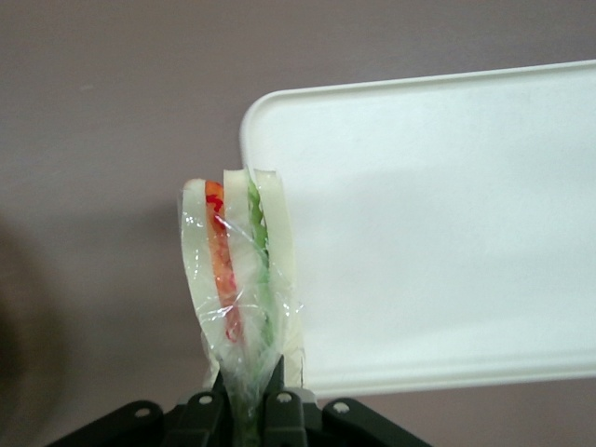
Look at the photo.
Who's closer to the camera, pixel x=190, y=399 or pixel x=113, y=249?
Pixel x=190, y=399.
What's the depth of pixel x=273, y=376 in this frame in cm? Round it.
Around 13 cm.
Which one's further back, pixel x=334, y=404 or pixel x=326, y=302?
Pixel x=326, y=302 sits farther back.
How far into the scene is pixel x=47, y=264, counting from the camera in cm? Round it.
Around 32 cm.
